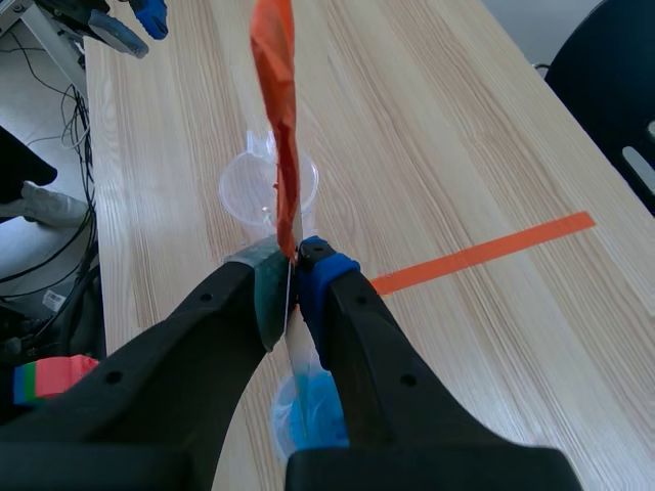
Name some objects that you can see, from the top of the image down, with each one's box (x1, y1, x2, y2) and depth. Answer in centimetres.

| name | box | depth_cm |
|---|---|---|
| black chair | [545, 0, 655, 214] | 57.7 |
| clear plastic cup | [218, 131, 318, 241] | 48.7 |
| orange tape strip | [372, 212, 595, 296] | 42.8 |
| red green blue block | [13, 355, 98, 405] | 34.9 |

